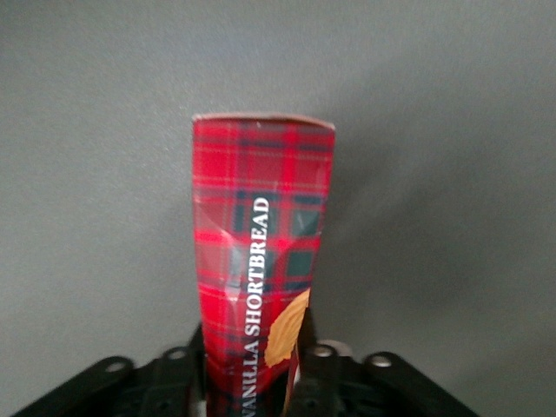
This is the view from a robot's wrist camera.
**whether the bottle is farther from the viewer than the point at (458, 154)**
Not visible.

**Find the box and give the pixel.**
(261, 226)

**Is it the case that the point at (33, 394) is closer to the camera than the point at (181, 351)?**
No.

